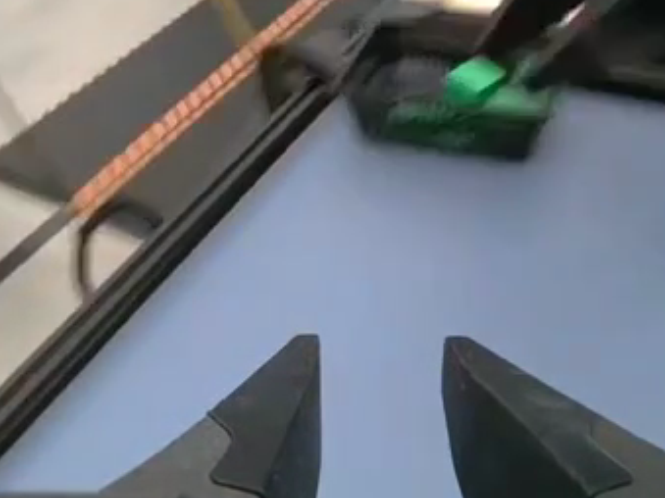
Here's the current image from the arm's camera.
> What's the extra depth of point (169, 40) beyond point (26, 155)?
With point (26, 155) set to zero depth, point (169, 40) sits at 0.46 m.
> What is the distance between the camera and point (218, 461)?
From where the picture was taken, point (218, 461) is about 0.06 m away.
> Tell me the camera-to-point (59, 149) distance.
Measured from the camera, point (59, 149) is 2.04 m away.
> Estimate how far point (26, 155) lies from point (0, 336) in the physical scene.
The segment joining point (0, 336) and point (26, 155) has a length of 0.77 m.
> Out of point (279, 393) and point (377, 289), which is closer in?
Comparing point (279, 393) and point (377, 289), the smaller distance from the camera belongs to point (279, 393).
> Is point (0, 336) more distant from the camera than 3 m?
No
